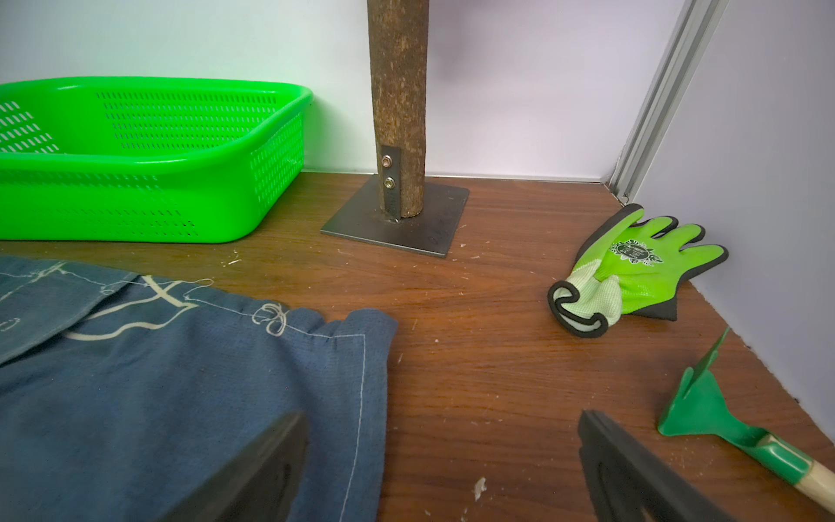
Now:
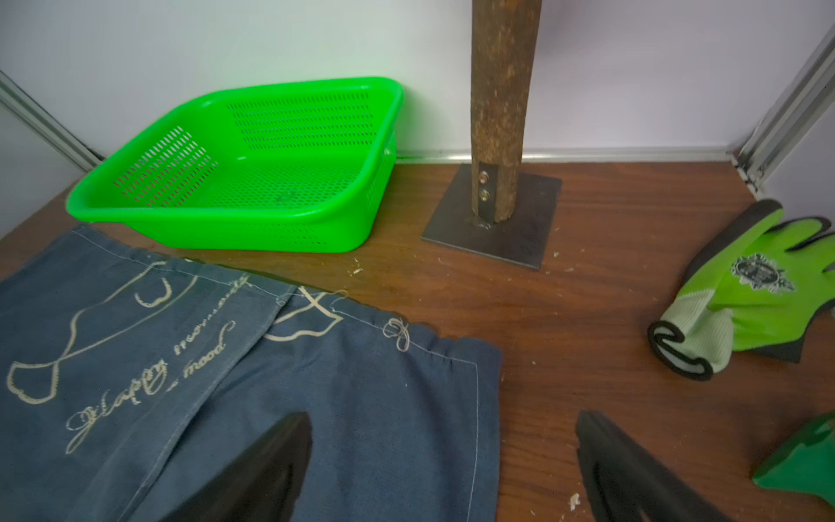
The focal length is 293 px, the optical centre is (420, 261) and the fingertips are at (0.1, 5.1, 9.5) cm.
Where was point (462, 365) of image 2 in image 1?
[348, 341]
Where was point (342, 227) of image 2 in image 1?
[218, 203]
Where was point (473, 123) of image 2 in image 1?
[374, 102]
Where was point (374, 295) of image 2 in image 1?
[251, 285]
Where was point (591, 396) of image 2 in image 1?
[497, 368]
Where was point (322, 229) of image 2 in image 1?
[187, 199]
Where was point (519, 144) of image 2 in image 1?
[421, 130]
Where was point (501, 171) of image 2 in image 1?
[404, 156]
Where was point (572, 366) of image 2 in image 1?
[477, 341]
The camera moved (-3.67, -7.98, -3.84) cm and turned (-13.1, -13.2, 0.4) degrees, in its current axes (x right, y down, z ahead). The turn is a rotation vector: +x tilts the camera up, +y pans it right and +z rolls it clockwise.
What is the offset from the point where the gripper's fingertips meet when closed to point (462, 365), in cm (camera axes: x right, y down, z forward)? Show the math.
Match in image 1: (348, 341)
Lens distortion: small
With the camera's turn undone = (348, 341) rotated by (13.1, 13.2, -0.4) degrees = (419, 271)
Shift in y = 271 − 365 = -94 px
Pixels from centre = 271 − 261 = 10 px
Depth = (focal length × move down − pixels from centre × move ahead) ÷ shift = (293 × (-7.98) − 10 × (-3.84)) ÷ (-94) = (-2338.14 − (-38.4)) ÷ (-94) = -2299.74 ÷ (-94) = 24.5 cm
Right of the camera ≈ 3.4 cm
Down from the camera ≈ 8.1 cm
Offset = (right, down, depth) − fingertips = (3.4, 8.1, 24.5) − (0.1, 5.1, 9.5) = (3.3, 3.0, 15.0) cm
Would the fingertips close on that exact spot? no
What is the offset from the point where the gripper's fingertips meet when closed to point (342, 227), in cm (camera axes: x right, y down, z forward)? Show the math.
Match in image 1: (218, 203)
Lens distortion: small
With the camera's turn undone = (218, 203) rotated by (13.1, 13.2, -0.4) degrees = (295, 142)
Shift in y = 142 − 227 = -85 px
Pixels from centre = 142 − 261 = -119 px
Depth = (focal length × move down − pixels from centre × move ahead) ÷ shift = (293 × (-7.98) − (-119) × (-3.84)) ÷ (-85) = (-2338.14 − 456.96) ÷ (-85) = -2795.1 ÷ (-85) = 32.9 cm
Right of the camera ≈ -8.8 cm
Down from the camera ≈ -3.5 cm
Offset = (right, down, depth) − fingertips = (-8.8, -3.5, 32.9) − (0.1, 5.1, 9.5) = (-8.9, -8.6, 23.4) cm
Would the fingertips close on that exact spot? no
